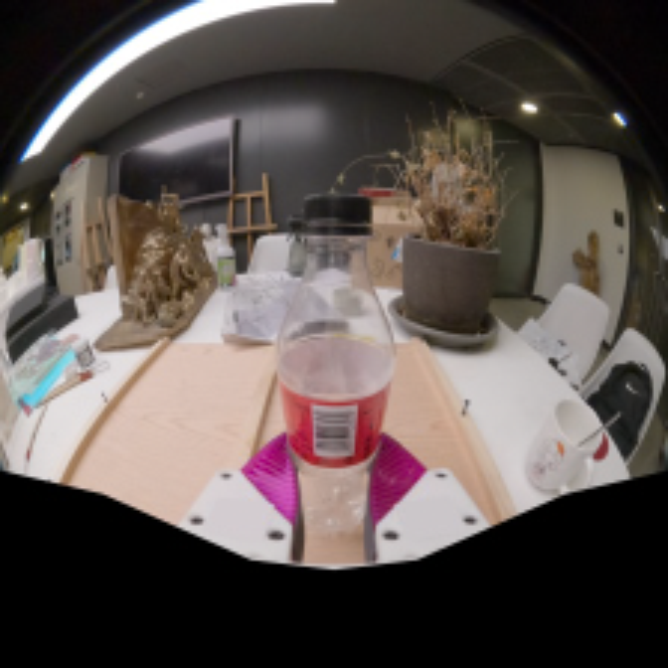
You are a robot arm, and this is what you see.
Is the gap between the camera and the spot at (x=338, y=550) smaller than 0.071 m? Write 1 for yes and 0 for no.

0

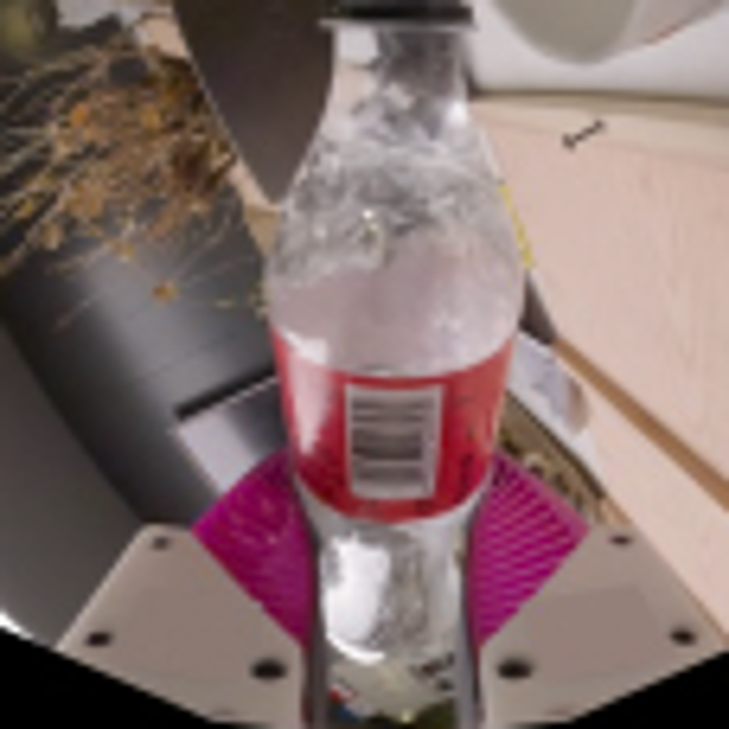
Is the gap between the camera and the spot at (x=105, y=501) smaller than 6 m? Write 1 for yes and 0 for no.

1

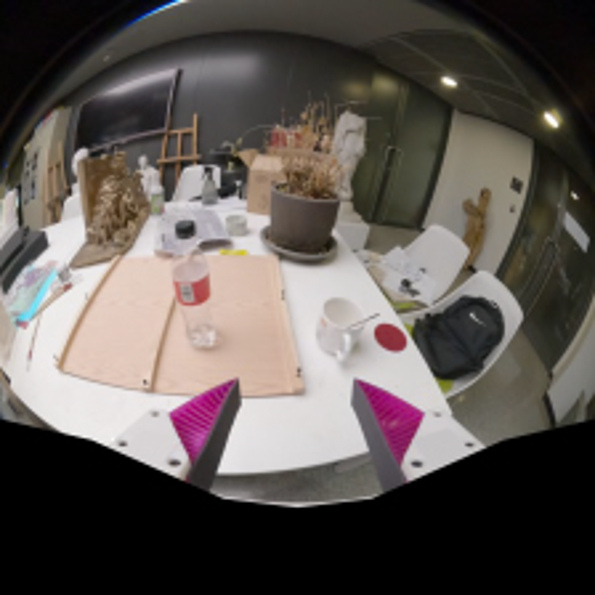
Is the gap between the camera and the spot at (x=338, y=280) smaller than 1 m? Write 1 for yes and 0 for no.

1

